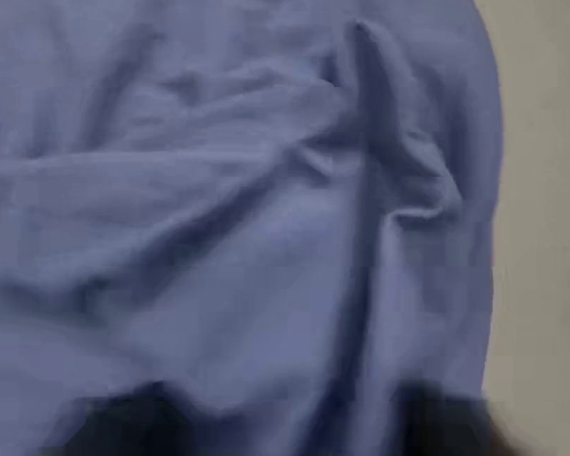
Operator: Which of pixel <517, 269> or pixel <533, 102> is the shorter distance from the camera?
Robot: pixel <517, 269>
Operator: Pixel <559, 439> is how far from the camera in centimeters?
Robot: 10.6
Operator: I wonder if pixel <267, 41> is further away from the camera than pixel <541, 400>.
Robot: yes
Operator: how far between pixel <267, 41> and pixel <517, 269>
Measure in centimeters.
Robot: 17.3
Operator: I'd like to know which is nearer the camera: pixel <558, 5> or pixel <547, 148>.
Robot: pixel <547, 148>
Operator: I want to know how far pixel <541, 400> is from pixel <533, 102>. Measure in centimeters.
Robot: 12.4
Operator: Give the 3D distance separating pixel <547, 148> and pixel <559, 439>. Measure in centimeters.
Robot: 11.4
